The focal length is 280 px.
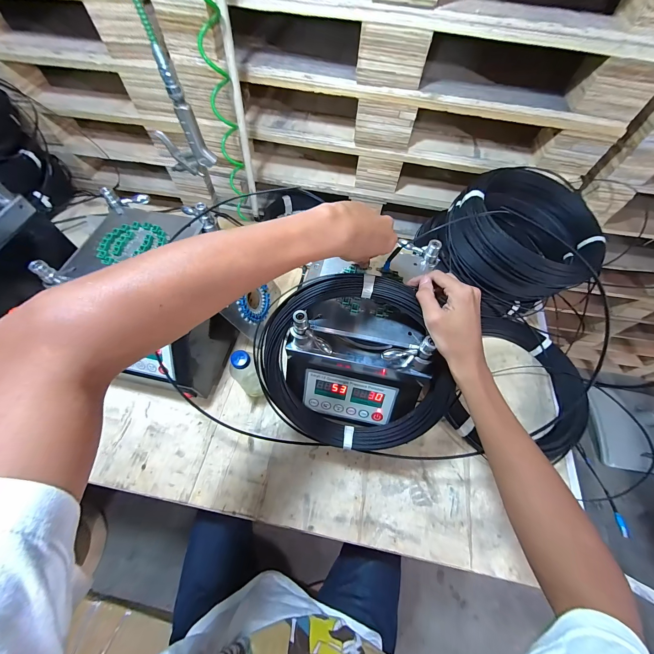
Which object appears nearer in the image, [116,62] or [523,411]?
[523,411]

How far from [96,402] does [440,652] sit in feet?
4.920

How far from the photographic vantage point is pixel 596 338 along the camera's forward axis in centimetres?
122.5

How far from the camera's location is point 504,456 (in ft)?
1.047

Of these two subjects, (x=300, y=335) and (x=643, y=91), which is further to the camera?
(x=643, y=91)

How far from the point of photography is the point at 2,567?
0.123 meters

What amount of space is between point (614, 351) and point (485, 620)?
1.346 m

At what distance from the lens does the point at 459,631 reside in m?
1.032

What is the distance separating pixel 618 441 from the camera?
4.236 feet

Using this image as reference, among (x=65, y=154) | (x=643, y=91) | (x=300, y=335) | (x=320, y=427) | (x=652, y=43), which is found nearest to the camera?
(x=300, y=335)

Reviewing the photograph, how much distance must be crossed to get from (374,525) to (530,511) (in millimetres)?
300

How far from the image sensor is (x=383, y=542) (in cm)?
50.6

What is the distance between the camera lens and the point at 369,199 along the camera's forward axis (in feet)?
2.835

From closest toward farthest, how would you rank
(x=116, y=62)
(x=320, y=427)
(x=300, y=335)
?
(x=300, y=335) → (x=320, y=427) → (x=116, y=62)

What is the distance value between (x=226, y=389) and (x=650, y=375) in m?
2.091

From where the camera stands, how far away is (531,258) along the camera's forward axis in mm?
533

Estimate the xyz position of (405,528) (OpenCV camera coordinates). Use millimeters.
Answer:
(145, 370, 515)

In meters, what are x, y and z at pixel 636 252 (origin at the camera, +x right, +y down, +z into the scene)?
(1.085, -0.262, 0.984)

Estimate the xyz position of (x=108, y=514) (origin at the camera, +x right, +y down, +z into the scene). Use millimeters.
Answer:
(-931, 797, 1194)

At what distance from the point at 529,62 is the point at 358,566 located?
4.050 ft

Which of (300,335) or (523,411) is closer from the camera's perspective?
(300,335)

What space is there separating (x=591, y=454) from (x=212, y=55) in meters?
2.102

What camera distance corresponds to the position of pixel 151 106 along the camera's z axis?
2.650ft
